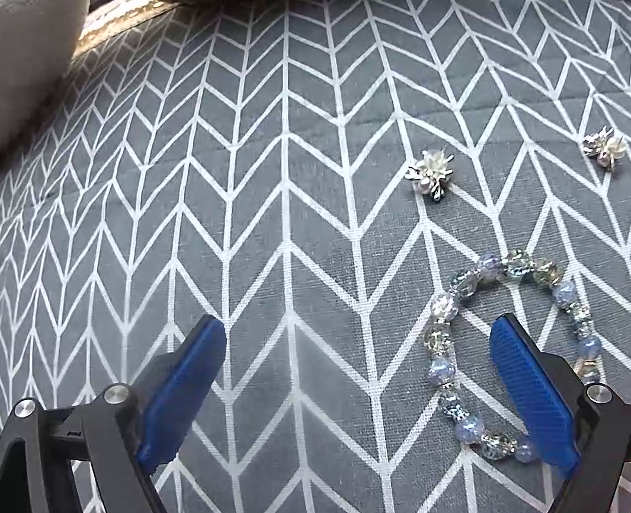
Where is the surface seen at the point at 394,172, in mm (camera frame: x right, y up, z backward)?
(33, 35, -148)

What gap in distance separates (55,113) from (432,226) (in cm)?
33.0

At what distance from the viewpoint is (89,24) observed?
0.319 m

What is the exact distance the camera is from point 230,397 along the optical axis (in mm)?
131

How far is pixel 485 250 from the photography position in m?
0.126

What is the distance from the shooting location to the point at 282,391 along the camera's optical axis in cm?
12.7

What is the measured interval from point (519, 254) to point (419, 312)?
44mm

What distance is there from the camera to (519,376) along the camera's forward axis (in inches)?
3.39

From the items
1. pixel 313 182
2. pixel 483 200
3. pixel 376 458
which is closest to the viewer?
pixel 376 458

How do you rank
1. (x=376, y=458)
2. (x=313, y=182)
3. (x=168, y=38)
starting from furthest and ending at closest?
(x=168, y=38)
(x=313, y=182)
(x=376, y=458)

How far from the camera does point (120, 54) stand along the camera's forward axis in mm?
258

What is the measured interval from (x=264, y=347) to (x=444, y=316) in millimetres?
67

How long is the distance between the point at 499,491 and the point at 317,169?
14.9 cm

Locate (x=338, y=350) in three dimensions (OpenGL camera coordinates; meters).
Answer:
(0.008, -0.034, -0.128)

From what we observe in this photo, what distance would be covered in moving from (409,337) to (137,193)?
6.11 inches

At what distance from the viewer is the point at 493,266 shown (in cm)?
12.3

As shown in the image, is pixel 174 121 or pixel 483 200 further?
pixel 174 121

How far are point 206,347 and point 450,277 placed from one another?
8.7 centimetres

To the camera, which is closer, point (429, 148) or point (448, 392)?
point (448, 392)

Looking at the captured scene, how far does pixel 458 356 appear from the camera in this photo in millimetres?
116

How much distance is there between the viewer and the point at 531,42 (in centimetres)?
15.6

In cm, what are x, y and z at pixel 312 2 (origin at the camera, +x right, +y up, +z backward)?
(-0.6, 17.9, -21.4)

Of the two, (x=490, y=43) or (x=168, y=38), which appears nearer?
(x=490, y=43)
